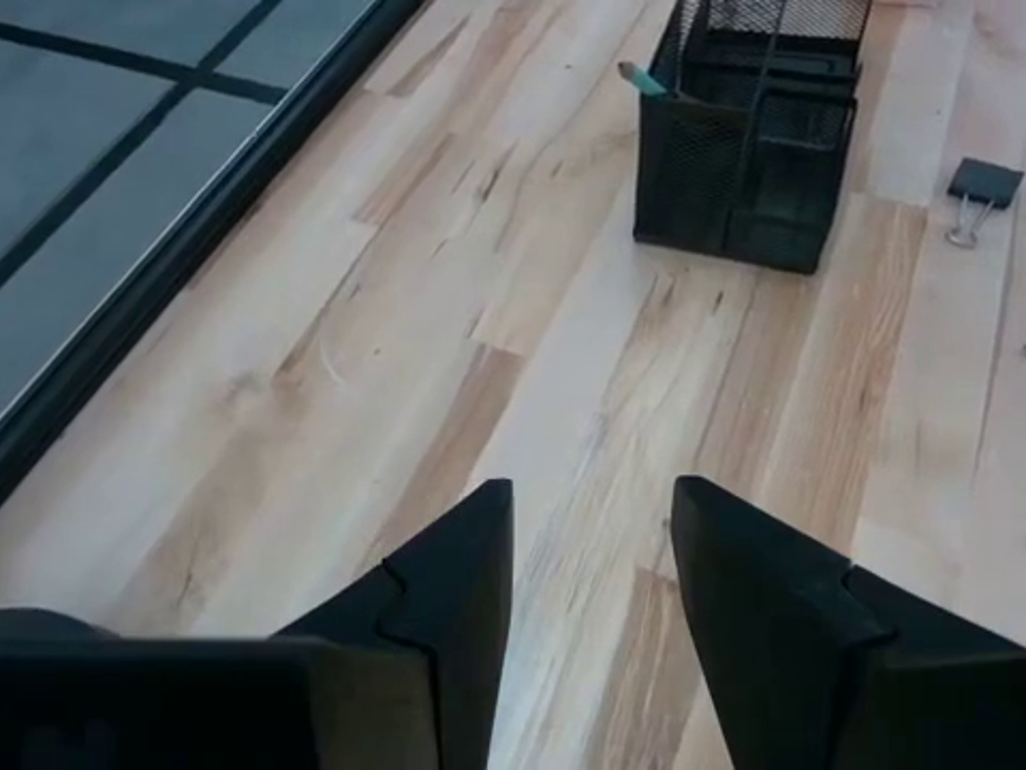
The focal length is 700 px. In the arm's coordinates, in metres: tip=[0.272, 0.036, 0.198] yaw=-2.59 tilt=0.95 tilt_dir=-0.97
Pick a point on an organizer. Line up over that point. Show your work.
Organizer: pixel (744, 129)
Where the gripper would land: (593, 726)
Error right in the picture ≈ 0.082 m
Error up in the picture ≈ 0.240 m
Picture right, in the arm's axes = (cos(yaw), sin(yaw)) = (cos(-2.59), sin(-2.59)) = (-0.852, -0.524)
Picture up, in the arm's axes = (-sin(yaw), cos(yaw)) = (0.524, -0.852)
Move = error right · picture right + error up · picture up = 0.082 · (-0.852, -0.524) + 0.240 · (0.524, -0.852) = (0.056, -0.247) m
Target = tip + move = (0.272, 0.036) + (0.056, -0.247) = (0.328, -0.211) m
Distance to move = √(0.056² + (-0.247)²) = 0.253 m
Lined up already (within 0.02 m)? 0.253 ≥ 0.02, so no
